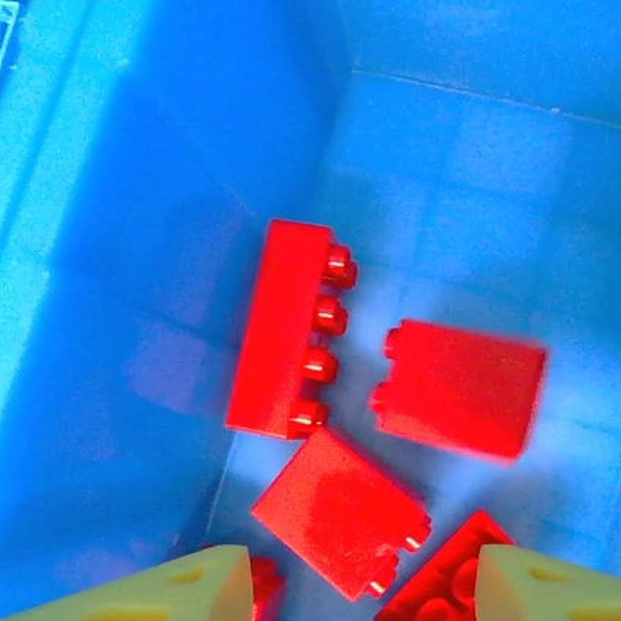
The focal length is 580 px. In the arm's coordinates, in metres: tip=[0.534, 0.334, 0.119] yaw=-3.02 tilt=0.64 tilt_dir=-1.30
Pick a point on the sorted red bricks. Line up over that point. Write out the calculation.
Sorted red bricks: at (287, 330)
Where the gripper would land: (389, 527)
Gap right in the picture ≈ -0.028 m
Gap up in the picture ≈ 0.055 m
Picture right, in the arm's axes = (cos(yaw), sin(yaw)) = (cos(-3.02), sin(-3.02)) = (-0.993, -0.121)
Picture up, in the arm's axes = (-sin(yaw), cos(yaw)) = (0.121, -0.993)
Move = gap right × picture right + gap up × picture up = -0.028 × (-0.993, -0.121) + 0.055 × (0.121, -0.993) = (0.034, -0.051) m
Target = tip + move = (0.534, 0.334) + (0.034, -0.051) = (0.568, 0.283) m
Distance to move = √(0.034² + (-0.051)²) = 0.061 m
Lined up before the move (within 0.02 m)? 0.061 ≥ 0.02, so no
